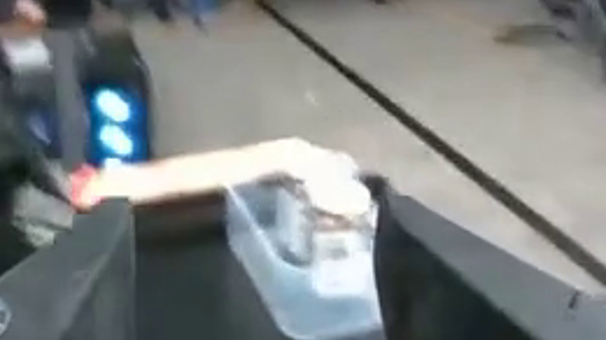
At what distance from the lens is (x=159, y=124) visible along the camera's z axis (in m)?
3.170

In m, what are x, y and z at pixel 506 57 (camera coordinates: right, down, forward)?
(1.004, -0.575, 3.935)

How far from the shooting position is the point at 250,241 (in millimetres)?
752

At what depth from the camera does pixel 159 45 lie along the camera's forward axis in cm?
417.6

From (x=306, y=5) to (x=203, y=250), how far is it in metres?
4.200

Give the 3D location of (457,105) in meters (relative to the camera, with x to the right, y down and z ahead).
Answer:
(0.652, -0.283, 3.373)

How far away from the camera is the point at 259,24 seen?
176.61 inches

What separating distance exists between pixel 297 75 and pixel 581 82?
4.254 feet

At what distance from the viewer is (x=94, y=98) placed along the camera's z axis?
227.5 centimetres

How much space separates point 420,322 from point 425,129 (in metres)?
3.107

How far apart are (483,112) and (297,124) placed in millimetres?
797

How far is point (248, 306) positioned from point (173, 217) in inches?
6.42

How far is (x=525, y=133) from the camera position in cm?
313.4

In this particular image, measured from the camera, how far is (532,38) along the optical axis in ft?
13.822

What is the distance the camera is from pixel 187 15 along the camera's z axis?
14.734 ft

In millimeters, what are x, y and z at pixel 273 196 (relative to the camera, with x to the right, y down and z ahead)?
(-34, 28, 823)

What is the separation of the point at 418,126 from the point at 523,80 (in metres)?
0.786

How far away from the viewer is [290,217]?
757 millimetres

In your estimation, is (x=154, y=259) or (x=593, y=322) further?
(x=154, y=259)

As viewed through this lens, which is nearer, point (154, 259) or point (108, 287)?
point (108, 287)
